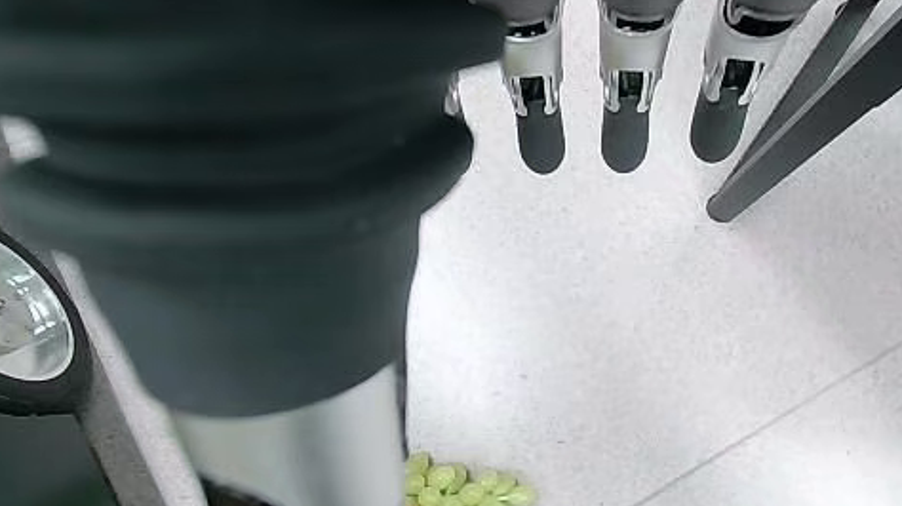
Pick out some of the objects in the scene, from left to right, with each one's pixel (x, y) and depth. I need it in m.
- black wheel: [541, 137], 0.181 m
- black wheel: [625, 132], 0.183 m
- black wheel: [716, 132], 0.164 m

